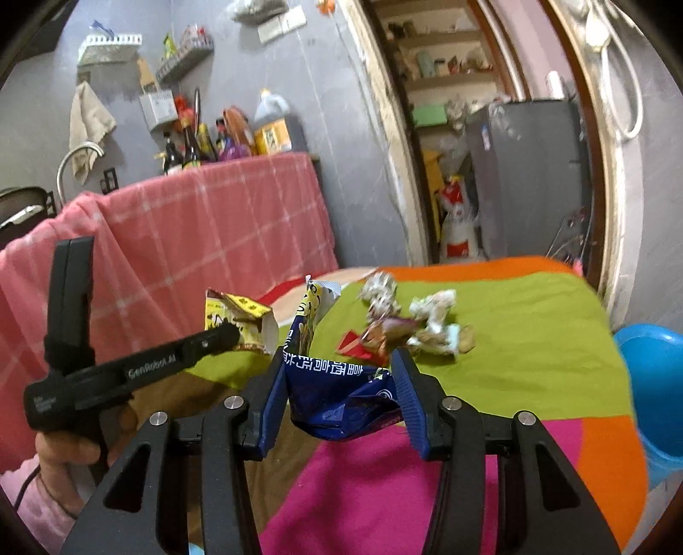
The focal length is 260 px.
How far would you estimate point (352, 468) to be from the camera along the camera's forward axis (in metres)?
0.14

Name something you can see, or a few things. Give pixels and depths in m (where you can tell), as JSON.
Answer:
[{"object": "blue snack bag", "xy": [338, 398], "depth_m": 0.109}, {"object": "colourful tablecloth", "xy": [532, 342], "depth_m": 0.173}, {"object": "grey appliance", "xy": [528, 179], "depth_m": 0.802}, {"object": "blue plastic bin", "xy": [653, 385]}, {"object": "pink checked cloth", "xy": [221, 227], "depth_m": 0.389}]

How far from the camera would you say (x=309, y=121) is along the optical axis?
669 mm

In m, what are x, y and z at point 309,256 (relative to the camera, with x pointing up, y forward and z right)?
(0.067, 0.627, -0.071)

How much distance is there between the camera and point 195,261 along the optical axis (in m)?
0.35

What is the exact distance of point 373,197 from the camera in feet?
2.39

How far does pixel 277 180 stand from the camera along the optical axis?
0.53 meters

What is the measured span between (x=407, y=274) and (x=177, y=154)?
0.81 metres

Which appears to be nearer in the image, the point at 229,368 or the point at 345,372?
the point at 345,372

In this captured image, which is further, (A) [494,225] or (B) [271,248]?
(A) [494,225]

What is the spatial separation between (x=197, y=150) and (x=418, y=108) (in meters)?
1.47

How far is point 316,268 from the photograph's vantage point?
65.0 centimetres

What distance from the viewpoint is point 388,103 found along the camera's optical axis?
0.59m

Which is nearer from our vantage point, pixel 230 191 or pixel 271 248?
pixel 230 191

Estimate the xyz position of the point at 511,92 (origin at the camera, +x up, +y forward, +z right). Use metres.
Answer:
(1.326, 1.135, 1.189)

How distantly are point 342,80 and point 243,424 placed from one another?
2.650 ft

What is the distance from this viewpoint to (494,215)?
41.67 inches

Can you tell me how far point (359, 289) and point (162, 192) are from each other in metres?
0.31
